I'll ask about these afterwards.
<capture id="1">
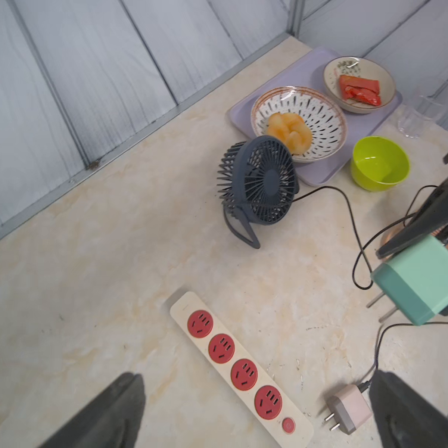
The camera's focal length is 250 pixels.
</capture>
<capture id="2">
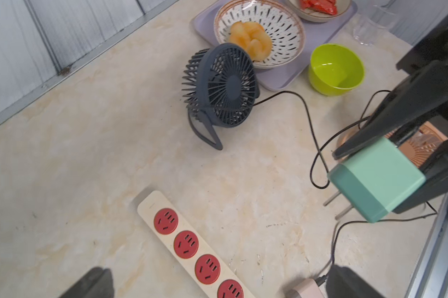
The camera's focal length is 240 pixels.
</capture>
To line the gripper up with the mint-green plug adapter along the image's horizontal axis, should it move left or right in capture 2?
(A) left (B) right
(B) right
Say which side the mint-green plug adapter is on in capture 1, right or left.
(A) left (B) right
(B) right
